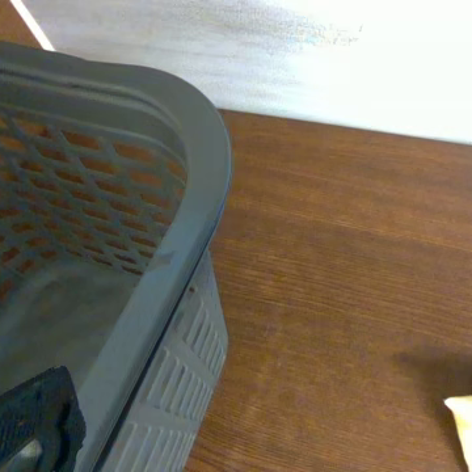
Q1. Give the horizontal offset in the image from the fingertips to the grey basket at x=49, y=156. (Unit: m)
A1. Around 0.169 m to the left.

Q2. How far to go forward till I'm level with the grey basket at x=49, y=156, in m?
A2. That'd be 0.224 m.

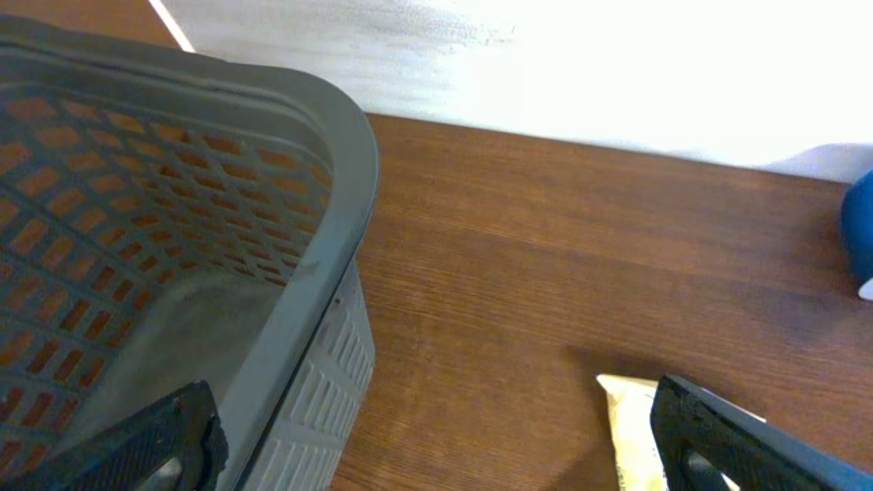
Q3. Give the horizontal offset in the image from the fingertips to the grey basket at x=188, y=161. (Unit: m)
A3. Around 0.163 m to the left.

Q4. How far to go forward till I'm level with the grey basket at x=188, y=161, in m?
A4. That'd be 0.212 m.

